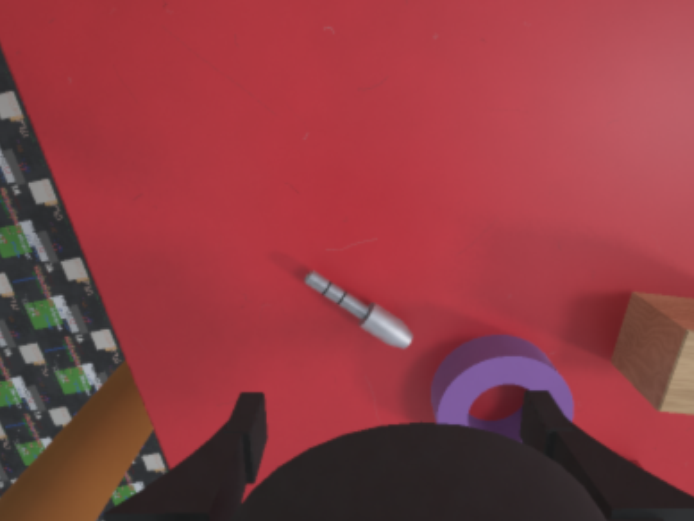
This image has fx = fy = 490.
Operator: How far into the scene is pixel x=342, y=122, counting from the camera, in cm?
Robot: About 18.7 centimetres from the camera.
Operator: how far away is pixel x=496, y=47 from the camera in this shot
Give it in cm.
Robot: I'd say 17.7 centimetres.
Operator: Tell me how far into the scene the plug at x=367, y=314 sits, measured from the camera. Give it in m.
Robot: 0.203 metres, roughly.
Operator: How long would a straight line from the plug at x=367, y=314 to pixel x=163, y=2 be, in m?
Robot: About 0.139 metres.
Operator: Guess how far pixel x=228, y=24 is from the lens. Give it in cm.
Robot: 17.7 centimetres, roughly.
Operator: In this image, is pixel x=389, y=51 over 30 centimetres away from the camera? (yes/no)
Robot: No
